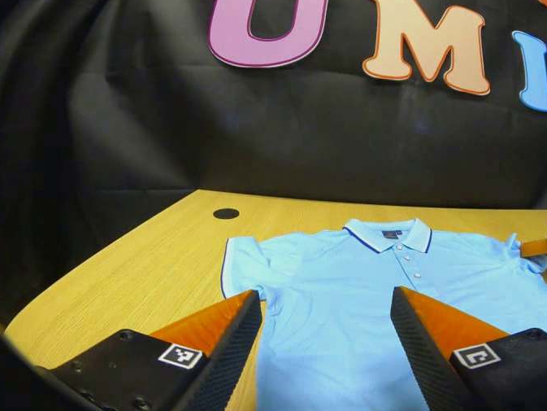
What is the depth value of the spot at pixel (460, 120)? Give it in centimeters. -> 43.9 cm
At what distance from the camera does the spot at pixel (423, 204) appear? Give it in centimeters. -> 54.2 cm
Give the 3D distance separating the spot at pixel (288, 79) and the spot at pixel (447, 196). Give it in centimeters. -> 48.3 cm
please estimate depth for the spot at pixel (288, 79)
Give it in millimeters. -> 489 mm
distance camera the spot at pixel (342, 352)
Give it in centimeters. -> 17.9 cm
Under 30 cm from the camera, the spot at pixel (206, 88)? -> no
